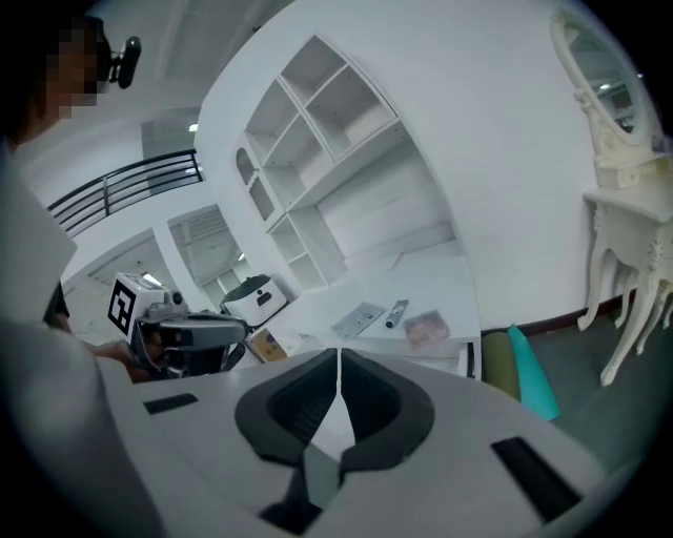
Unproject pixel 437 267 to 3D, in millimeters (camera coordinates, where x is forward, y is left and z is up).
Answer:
(502, -353, 6)

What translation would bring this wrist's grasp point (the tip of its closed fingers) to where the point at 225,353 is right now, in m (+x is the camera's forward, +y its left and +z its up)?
(0.059, 0.136, -0.056)

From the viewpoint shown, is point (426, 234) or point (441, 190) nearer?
point (441, 190)

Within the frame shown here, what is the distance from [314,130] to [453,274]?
0.757 m

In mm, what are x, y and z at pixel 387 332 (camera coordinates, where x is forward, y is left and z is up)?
(358, -121, -153)

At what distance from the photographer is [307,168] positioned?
91.5 centimetres

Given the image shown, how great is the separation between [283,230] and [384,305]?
0.918 m

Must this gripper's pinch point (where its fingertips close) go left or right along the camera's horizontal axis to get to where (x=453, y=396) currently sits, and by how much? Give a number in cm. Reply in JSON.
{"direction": "right", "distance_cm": 5.0}

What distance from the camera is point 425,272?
0.519 m

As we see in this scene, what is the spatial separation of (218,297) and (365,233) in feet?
21.136

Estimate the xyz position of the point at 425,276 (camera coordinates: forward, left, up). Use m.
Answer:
(0.494, -0.296, -0.026)

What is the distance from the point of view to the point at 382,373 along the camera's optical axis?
67 mm

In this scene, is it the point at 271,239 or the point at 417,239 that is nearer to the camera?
the point at 417,239

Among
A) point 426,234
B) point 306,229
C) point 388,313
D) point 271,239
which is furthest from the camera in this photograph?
point 271,239

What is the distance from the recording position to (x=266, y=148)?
830 mm

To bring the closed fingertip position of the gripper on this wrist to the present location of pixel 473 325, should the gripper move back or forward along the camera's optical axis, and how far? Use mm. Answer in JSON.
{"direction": "forward", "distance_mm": 131}

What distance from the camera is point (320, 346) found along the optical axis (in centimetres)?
64.8

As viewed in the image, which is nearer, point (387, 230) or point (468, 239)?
point (468, 239)

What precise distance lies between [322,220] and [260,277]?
3.086 ft

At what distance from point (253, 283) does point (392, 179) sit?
1.442m

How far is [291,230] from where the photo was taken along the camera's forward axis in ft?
3.784

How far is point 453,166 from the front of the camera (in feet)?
1.247

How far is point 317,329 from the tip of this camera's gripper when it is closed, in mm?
472

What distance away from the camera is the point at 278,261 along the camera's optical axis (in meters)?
1.625

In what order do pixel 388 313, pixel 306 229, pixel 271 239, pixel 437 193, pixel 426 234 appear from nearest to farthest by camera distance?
pixel 388 313
pixel 437 193
pixel 426 234
pixel 306 229
pixel 271 239

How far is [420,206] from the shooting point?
2.238 feet

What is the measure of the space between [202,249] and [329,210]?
149.62 inches
